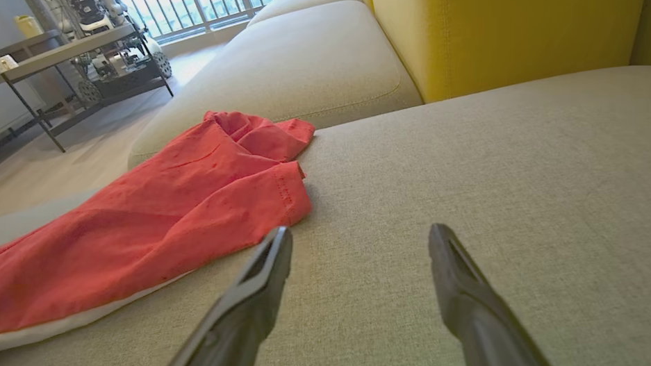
I'd like the distance from the camera to the point at (624, 63). (Unit: inches)
About 16 inches
How far into the scene is the point at (545, 48), counting from the camera, in inches?
About 17 inches
Estimate depth: the point at (40, 101). (Unit: inches)
About 90 inches
how much behind the point at (602, 133) is the point at (105, 92)
(Unit: inches)
About 84 inches
Which is at less depth: the point at (376, 283) or the point at (192, 274)?
The point at (376, 283)
What's the length of the vector from the point at (192, 274) to the point at (376, 283), in inches?
About 5 inches
Find the real distance, not the image one, between the point at (602, 133) and the point at (545, 48). (Unit: inches)
About 9 inches
